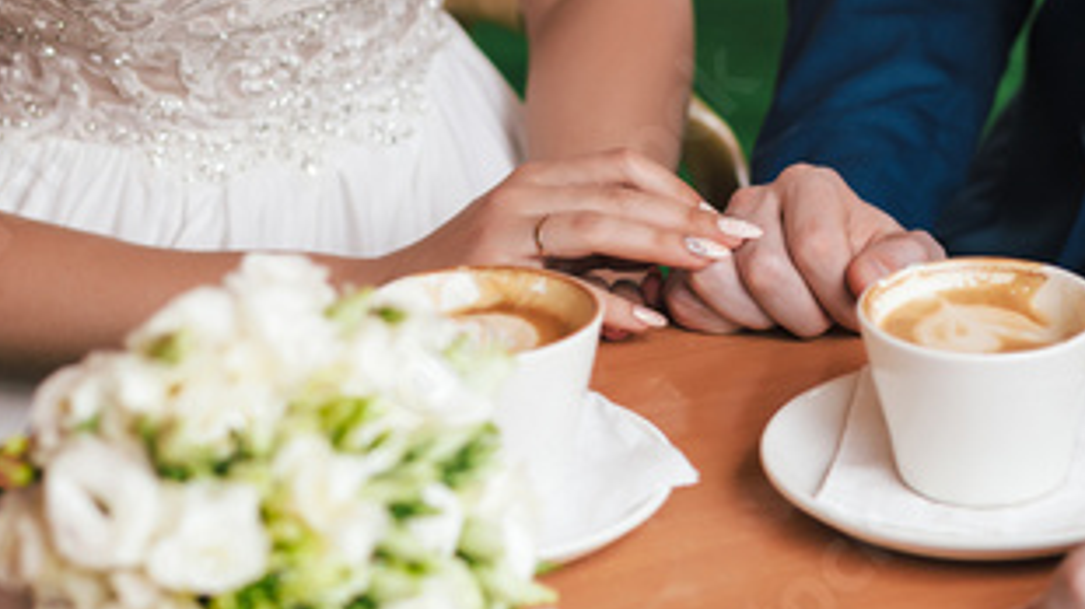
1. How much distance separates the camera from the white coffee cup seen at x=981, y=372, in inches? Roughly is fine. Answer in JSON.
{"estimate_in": 40}
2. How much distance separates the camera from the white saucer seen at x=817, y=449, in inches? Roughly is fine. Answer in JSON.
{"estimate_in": 44}
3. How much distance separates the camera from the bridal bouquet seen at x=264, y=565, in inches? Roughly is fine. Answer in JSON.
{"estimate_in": 33}
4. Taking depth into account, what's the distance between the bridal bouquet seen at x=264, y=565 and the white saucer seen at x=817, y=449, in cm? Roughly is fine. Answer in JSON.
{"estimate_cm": 32}
